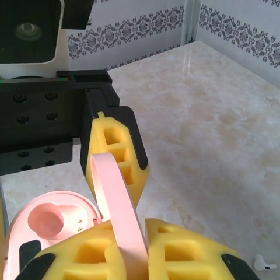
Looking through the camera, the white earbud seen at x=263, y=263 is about 32.9 centimeters away.
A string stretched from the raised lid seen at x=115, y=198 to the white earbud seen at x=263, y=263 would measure 35.5 centimeters.
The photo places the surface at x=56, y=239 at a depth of 9.8 centimeters.
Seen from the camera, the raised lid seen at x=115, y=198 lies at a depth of 7.4 centimeters.
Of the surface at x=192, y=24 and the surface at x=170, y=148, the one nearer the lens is the surface at x=170, y=148.
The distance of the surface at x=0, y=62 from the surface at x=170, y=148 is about 42.3 centimeters.
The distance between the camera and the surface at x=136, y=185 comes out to 11.9 centimeters.
